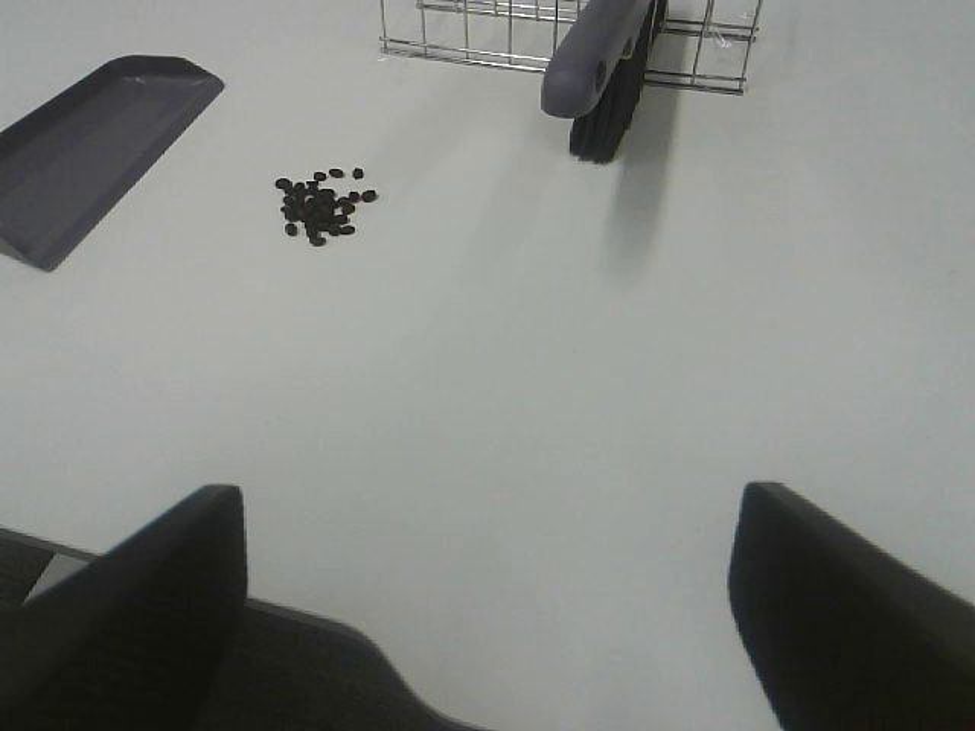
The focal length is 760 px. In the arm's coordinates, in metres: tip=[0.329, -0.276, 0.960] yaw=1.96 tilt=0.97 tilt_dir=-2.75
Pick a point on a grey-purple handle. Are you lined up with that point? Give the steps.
Grey-purple handle: at (604, 34)
Spot straight below the gripper: below the picture
Error right in the picture ≈ 0.064 m
Error up in the picture ≈ 0.304 m
Picture right, in the arm's axes = (cos(yaw), sin(yaw)) = (cos(1.96), sin(1.96)) = (-0.379, 0.925)
Picture up, in the arm's axes = (-sin(yaw), cos(yaw)) = (-0.925, -0.379)
Move = error right · picture right + error up · picture up = 0.064 · (-0.379, 0.925) + 0.304 · (-0.925, -0.379) = (-0.305, -0.056) m
New position = tip + move = (0.329, -0.276) + (-0.305, -0.056) = (0.024, -0.332) m
Length of the move = √((-0.305)² + (-0.056)²) = 0.310 m
Lined up (within 0.02 m)? 0.310 ≥ 0.02, so no
